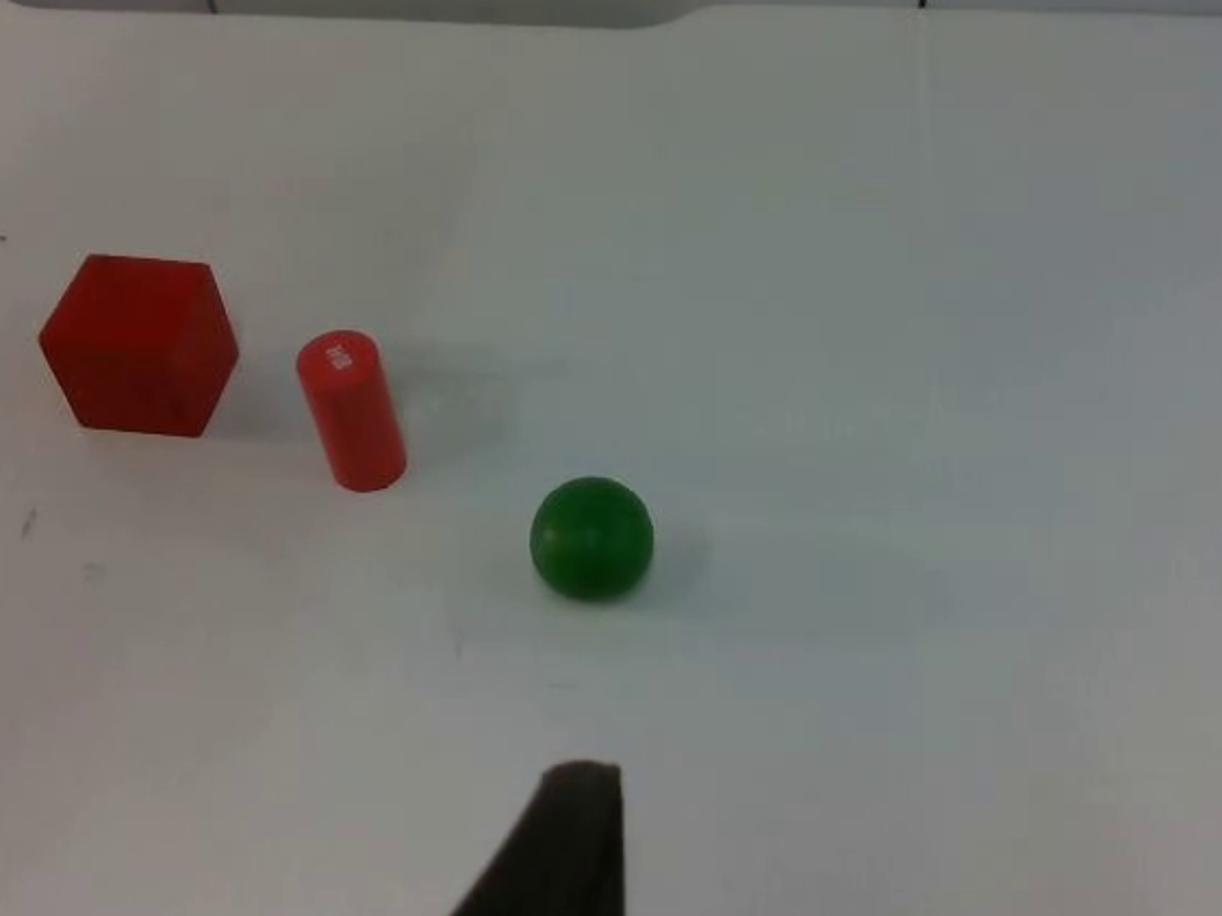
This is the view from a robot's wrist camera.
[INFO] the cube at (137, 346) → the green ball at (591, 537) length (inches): 7
